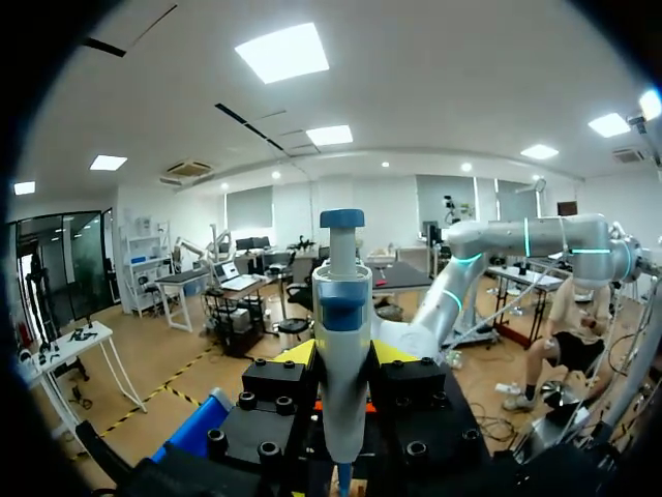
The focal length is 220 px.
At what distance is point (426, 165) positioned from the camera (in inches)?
161.67

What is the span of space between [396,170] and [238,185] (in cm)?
387.2

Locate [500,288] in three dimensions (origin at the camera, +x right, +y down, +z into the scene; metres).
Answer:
(1.948, 0.363, 2.181)

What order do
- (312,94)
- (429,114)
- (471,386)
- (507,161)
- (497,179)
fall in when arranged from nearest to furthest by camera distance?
(471,386) < (312,94) < (429,114) < (507,161) < (497,179)

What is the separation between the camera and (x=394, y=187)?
5.14m

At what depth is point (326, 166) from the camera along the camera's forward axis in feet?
13.88

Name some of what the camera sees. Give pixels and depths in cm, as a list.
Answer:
- white ceiling (414,84): 150.3 cm

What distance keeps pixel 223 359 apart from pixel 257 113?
106.64 inches

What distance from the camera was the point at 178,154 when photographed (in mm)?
2365

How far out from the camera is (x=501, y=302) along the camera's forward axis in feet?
9.20

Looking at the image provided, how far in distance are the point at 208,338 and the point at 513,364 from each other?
3.49 metres

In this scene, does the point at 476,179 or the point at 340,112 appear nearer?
the point at 340,112

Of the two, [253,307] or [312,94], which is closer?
[312,94]

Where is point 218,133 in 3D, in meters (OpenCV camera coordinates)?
(-1.574, -1.610, 2.146)

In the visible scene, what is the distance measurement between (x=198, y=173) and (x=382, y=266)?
12.685 feet

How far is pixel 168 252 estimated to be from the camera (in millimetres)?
3761

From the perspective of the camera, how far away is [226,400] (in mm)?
273

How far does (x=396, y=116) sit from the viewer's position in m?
2.24
